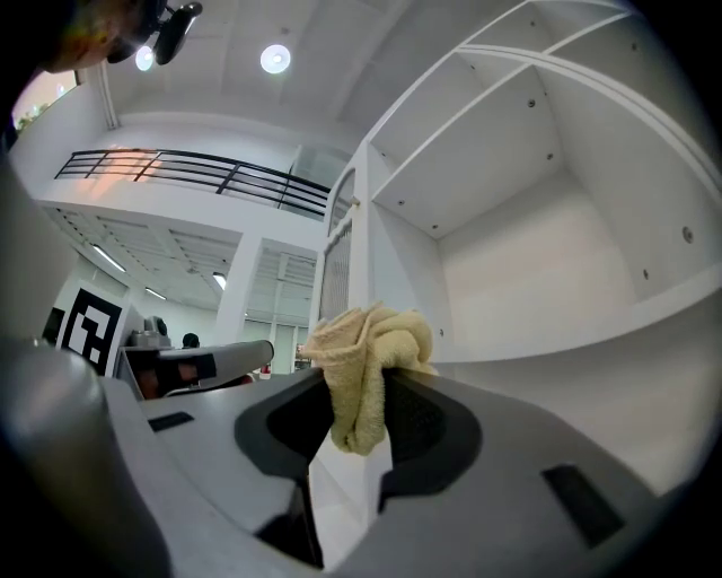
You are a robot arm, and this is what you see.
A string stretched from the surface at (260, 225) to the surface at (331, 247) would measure 163.3 centimetres.
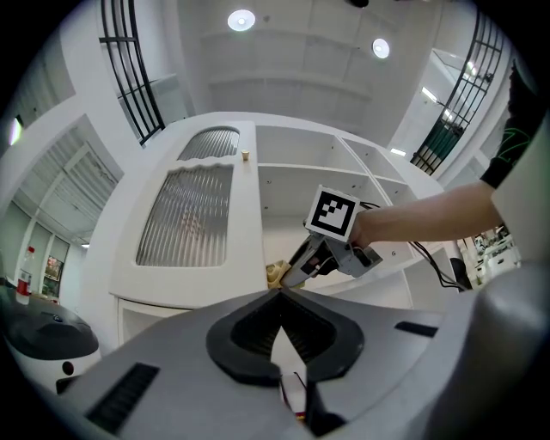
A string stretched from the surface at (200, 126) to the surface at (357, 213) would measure 62.5 centimetres.
